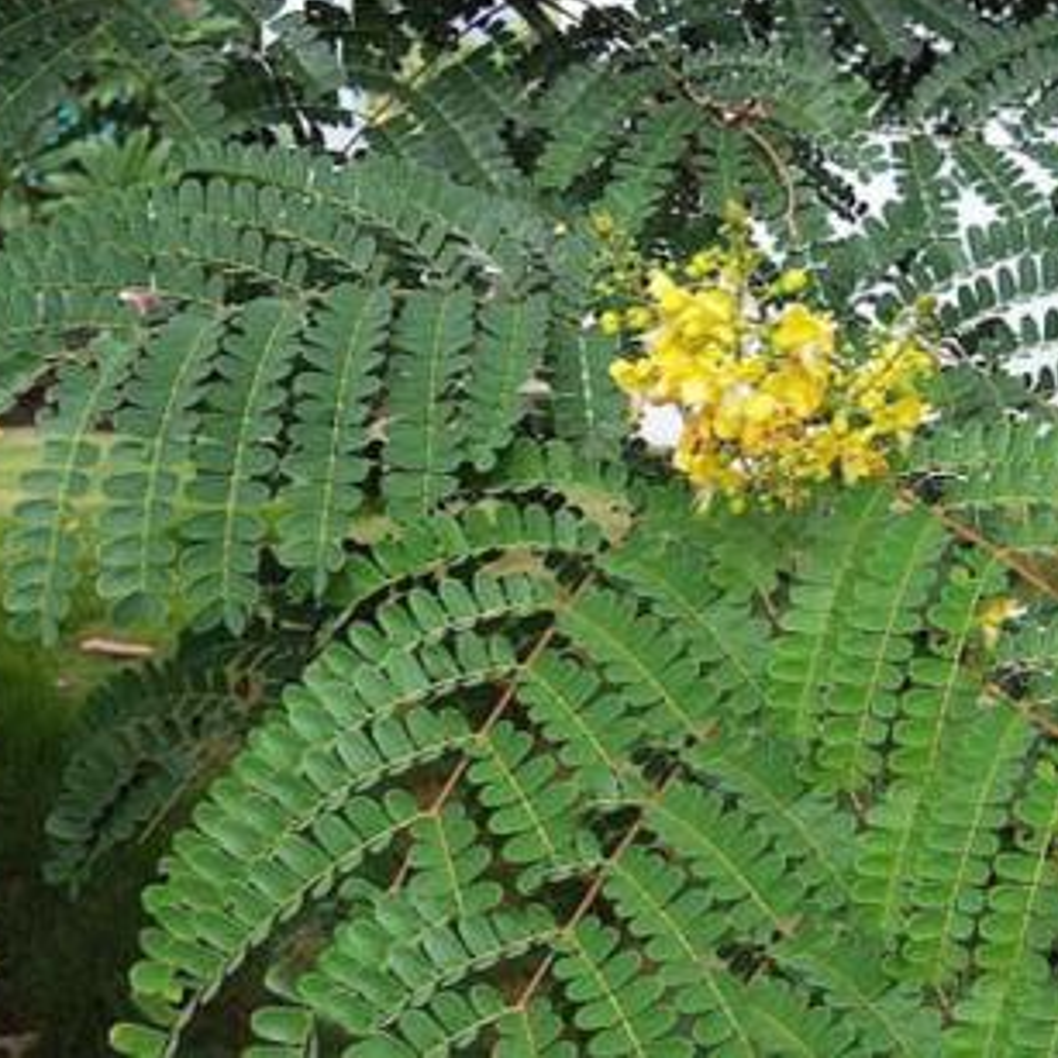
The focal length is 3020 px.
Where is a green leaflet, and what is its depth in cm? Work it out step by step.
Position in the image: (236, 463)
Edges: (205, 625), (267, 301)
Apparent span = √((267 − 205)² + (625 − 301)²) = 330 px
Actual span ≈ 12.4 cm
Depth = focal length × actual span / apparent span = 3020 × 12.4 / 330 = 113.5 cm
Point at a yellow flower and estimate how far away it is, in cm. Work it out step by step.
Position in the image: (759, 373)
Edges: (601, 280), (890, 453)
Apparent span = √((890 − 601)² + (453 − 280)²) = 337 px
Actual span ≈ 12.6 cm
Depth = focal length × actual span / apparent span = 3020 × 12.6 / 337 = 112.9 cm
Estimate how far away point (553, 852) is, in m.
1.035
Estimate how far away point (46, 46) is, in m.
1.494
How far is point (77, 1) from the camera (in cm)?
149.0
